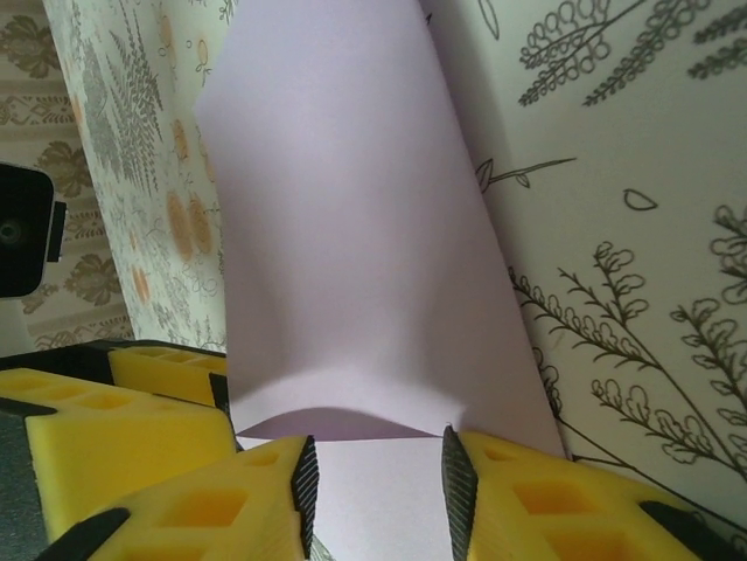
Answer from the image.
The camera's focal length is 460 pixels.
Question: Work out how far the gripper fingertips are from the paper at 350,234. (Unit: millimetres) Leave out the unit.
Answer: 46

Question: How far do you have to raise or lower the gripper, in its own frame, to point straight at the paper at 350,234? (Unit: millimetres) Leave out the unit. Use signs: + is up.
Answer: 39

